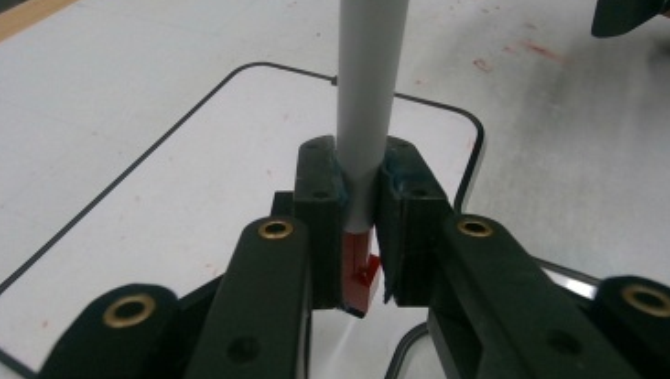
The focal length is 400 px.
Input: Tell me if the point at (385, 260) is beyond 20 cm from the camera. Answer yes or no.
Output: No
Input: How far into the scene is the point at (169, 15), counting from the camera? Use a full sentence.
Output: Relative to the camera, the point at (169, 15) sits at a depth of 32.5 cm.
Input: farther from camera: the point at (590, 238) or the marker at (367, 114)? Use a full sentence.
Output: Between the marker at (367, 114) and the point at (590, 238), the one that lies farther from the camera is the point at (590, 238).
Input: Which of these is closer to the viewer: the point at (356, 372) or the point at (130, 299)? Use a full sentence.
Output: Looking at the point at (356, 372) and the point at (130, 299), what sits nearer the lens is the point at (130, 299).
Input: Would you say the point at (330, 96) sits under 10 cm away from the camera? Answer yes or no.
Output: No
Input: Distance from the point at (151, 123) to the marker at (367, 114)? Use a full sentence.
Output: The marker at (367, 114) and the point at (151, 123) are 19.0 cm apart.
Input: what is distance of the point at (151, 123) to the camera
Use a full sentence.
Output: From the lens, the point at (151, 123) is about 23.6 cm away.
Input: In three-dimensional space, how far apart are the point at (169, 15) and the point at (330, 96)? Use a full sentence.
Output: The estimated distance from the point at (330, 96) to the point at (169, 15) is 18.1 cm.
